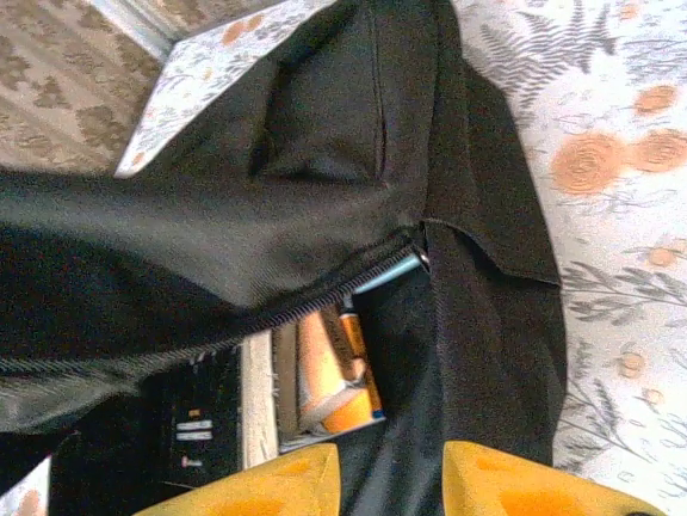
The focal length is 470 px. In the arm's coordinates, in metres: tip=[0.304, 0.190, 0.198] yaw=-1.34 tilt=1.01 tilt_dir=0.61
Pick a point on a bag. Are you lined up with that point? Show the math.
Bag: at (361, 149)
Where the gripper would land if it went straight down: (572, 496)
Offset right in the image ≈ -0.045 m
Offset up in the image ≈ 0.150 m
Image right, in the arm's axes = (cos(yaw), sin(yaw)) = (cos(-1.34), sin(-1.34)) = (0.229, -0.973)
Image up, in the arm's axes = (-sin(yaw), cos(yaw)) = (0.973, 0.229)
Move = offset right × image right + offset up × image up = -0.045 × (0.229, -0.973) + 0.150 × (0.973, 0.229) = (0.136, 0.078) m
New position = tip + move = (0.304, 0.190) + (0.136, 0.078) = (0.440, 0.268) m
Length of the move = √(0.136² + 0.078²) = 0.157 m
Lined up (within 0.02 m)? 0.157 ≥ 0.02, so no
